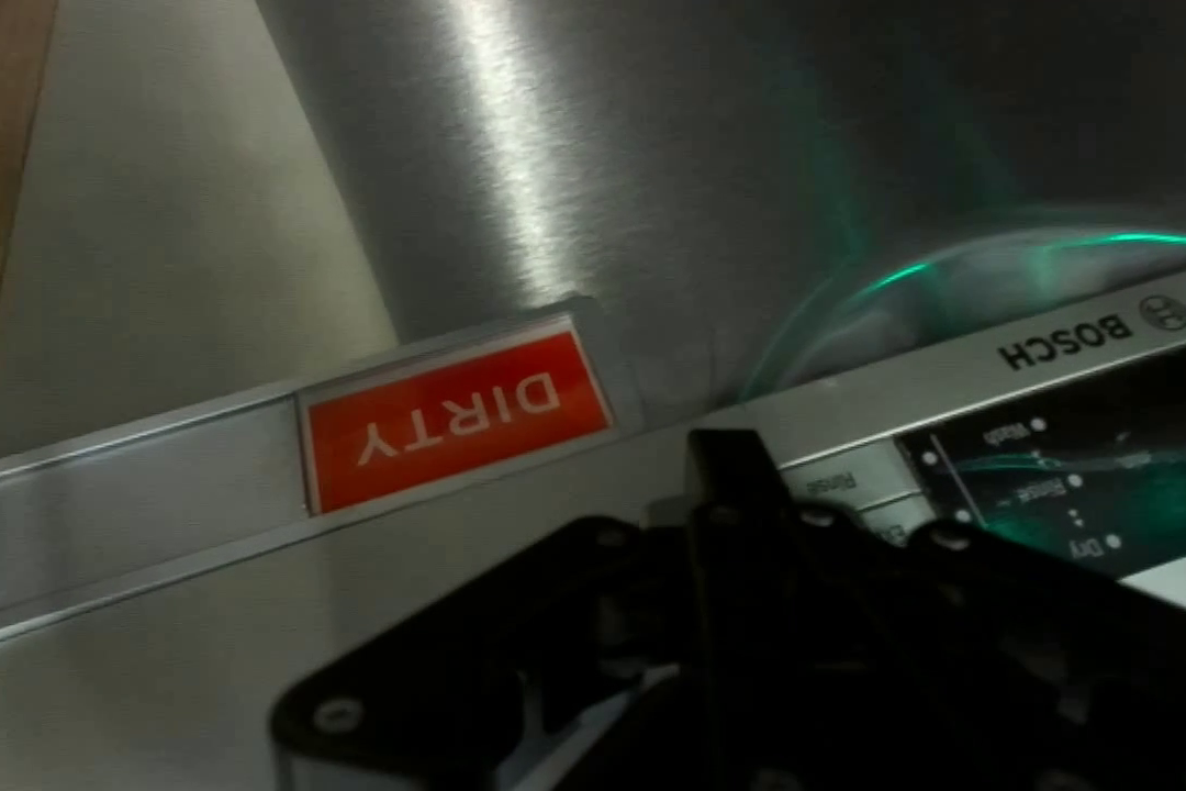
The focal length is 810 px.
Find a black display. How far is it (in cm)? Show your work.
Position in the image: (1129, 483)
Endpoints: (1087, 382), (1145, 568)
Apparent size = √((1145 - 1087)² + (568 - 382)²) = 195 px
True size ≈ 4.5 cm
Depth = focal length × true size / apparent size = 810 × 4.5 / 195 = 18.7 cm
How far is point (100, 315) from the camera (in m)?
0.25
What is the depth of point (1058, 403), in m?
0.19
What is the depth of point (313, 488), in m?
0.20
